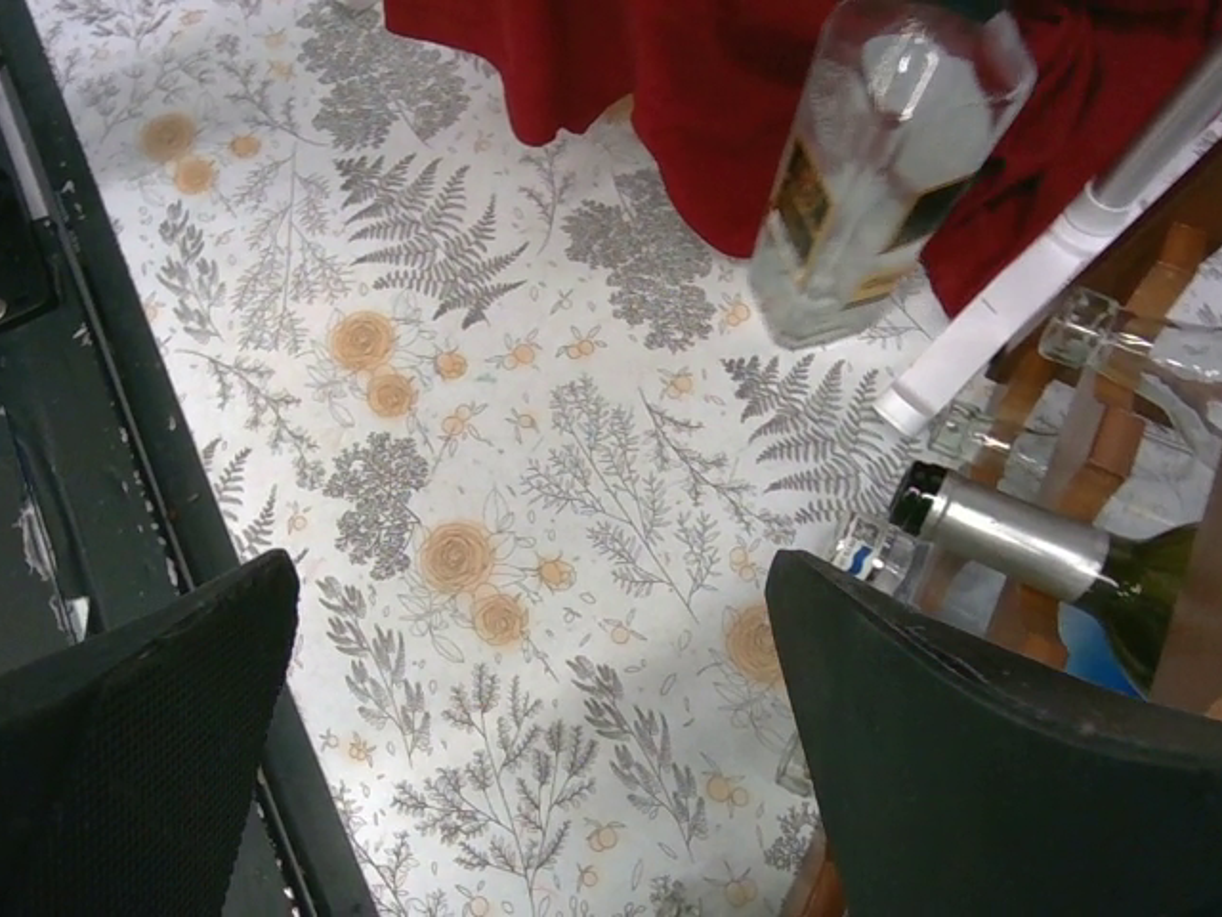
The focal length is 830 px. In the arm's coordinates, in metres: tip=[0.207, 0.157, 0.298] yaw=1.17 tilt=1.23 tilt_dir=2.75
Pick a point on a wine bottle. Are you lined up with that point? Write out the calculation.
Wine bottle: pixel (1108, 574)
Spot straight below the gripper: (564, 704)
Error right in the picture ≈ 0.192 m
Error up in the picture ≈ 0.029 m
Picture right, in the arm's axes = (cos(yaw), sin(yaw)) = (cos(1.17), sin(1.17)) = (0.390, 0.921)
Picture up, in the arm's axes = (-sin(yaw), cos(yaw)) = (-0.921, 0.390)
Move = error right × picture right + error up × picture up = 0.192 × (0.390, 0.921) + 0.029 × (-0.921, 0.390) = (0.048, 0.188) m
Goal = tip + move = (0.207, 0.157) + (0.048, 0.188) = (0.255, 0.345) m
Distance to move = √(0.048² + 0.188²) = 0.194 m
Lined up (within 0.02 m)? 0.194 ≥ 0.02, so no
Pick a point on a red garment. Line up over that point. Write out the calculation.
Red garment: pixel (703, 56)
Spot straight below the gripper: (564, 704)
Error right in the picture ≈ 0.074 m
Error up in the picture ≈ 0.294 m
Picture right, in the arm's axes = (cos(yaw), sin(yaw)) = (cos(1.17), sin(1.17)) = (0.390, 0.921)
Picture up, in the arm's axes = (-sin(yaw), cos(yaw)) = (-0.921, 0.390)
Move = error right × picture right + error up × picture up = 0.074 × (0.390, 0.921) + 0.294 × (-0.921, 0.390) = (-0.242, 0.183) m
Goal = tip + move = (0.207, 0.157) + (-0.242, 0.183) = (-0.035, 0.340) m
Distance to move = √((-0.242)² + 0.183²) = 0.303 m
Lined up to begin with (within 0.02 m)? 0.303 ≥ 0.02, so no
